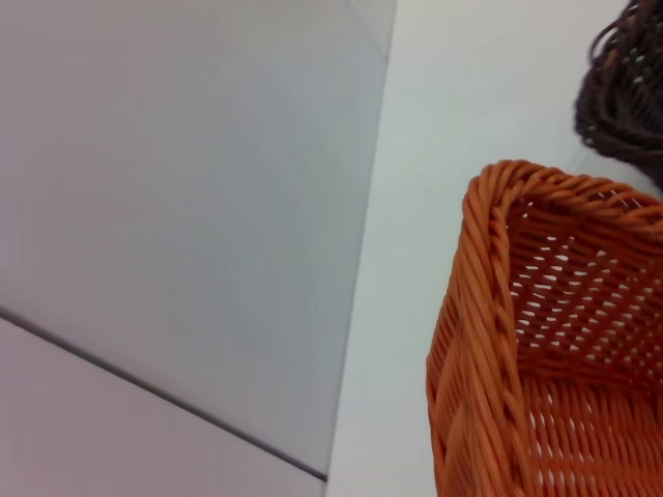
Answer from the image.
The point at column 122, row 216 is at a depth of 13.1 inches.
The straight-line distance between the point at column 122, row 216 and the point at column 76, row 334 is 2.6 inches.
As for the point at column 76, row 334 and the point at column 260, row 405, the farther away is the point at column 260, row 405.
The camera is separated from the point at column 335, row 16 by 22.0 inches.
From where the picture was taken, the point at column 320, row 209 is about 19.7 inches away.
In this photo, of the point at column 47, row 304 and the point at column 336, row 381, the one closer to the camera is the point at column 47, row 304.
